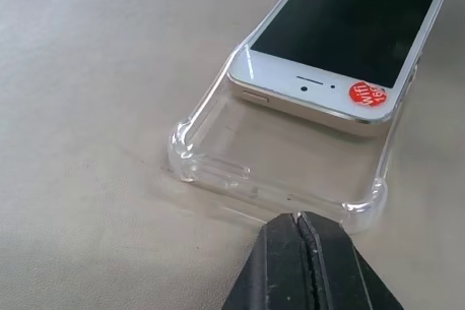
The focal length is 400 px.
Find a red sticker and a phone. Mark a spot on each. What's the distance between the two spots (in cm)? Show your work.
Red sticker: at (364, 95), depth: about 11.8 cm
Phone: at (331, 59), depth: about 12.7 cm
Difference in the image plane: about 1.6 cm
Depth difference = 12.7 - 11.8 = 0.9 cm
Distance = sqrt(difference in the image plane^2 + depth difference^2) = sqrt(1.6^2 + 0.9^2) = 1.8 cm
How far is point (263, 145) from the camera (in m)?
0.121
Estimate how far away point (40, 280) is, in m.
0.094
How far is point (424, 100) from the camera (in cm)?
13.5
